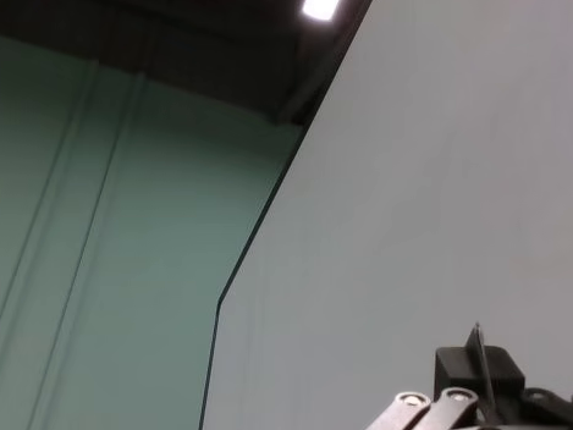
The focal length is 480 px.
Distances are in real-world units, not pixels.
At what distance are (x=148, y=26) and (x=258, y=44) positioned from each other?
1.280 ft

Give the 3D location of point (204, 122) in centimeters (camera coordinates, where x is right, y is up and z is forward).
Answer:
(-26.6, 29.8, 157.4)

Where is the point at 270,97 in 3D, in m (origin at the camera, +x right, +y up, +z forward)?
(-0.056, 0.410, 1.705)

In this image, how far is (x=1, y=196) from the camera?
126.5 cm

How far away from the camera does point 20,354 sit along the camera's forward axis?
44.27 inches

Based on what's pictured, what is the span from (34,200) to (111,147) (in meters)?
0.270

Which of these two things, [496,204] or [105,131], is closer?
[496,204]

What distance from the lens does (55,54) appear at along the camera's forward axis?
150.4 cm

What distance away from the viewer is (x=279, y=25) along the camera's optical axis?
181.7cm

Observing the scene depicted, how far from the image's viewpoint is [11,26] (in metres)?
1.505

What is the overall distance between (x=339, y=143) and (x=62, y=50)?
1.382 metres

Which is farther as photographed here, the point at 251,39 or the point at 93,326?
the point at 251,39

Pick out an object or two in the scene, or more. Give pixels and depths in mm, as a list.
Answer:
- green wall (32, 251): 1229 mm
- dark ceiling (130, 6): 1670 mm

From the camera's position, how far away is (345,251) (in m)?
0.372

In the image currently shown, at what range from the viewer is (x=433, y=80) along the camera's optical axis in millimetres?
305

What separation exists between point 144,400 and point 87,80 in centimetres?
97.2

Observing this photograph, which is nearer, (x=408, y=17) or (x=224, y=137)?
(x=408, y=17)

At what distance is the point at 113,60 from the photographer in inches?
62.44
